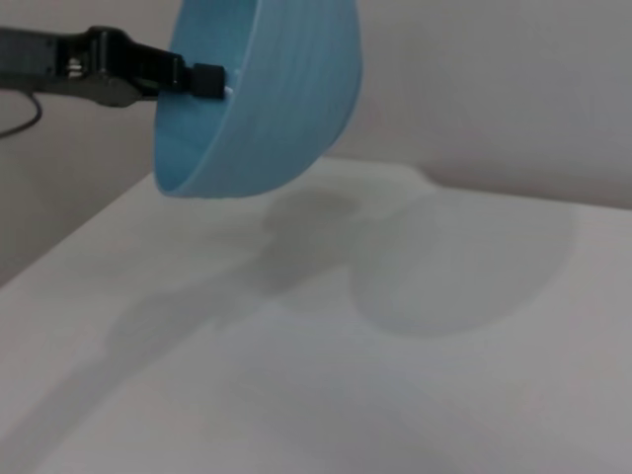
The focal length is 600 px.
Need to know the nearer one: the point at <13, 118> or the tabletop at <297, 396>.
The tabletop at <297, 396> is closest.
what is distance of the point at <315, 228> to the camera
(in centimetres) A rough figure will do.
Around 53 cm.
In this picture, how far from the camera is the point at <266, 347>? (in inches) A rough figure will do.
Roughly 17 in from the viewpoint.
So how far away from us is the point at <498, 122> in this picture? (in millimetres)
448 mm, roughly.
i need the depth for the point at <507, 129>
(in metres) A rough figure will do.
The camera is 0.45 m from the point at <507, 129>.
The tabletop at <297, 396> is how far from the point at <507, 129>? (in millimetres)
They're about 247 mm apart.
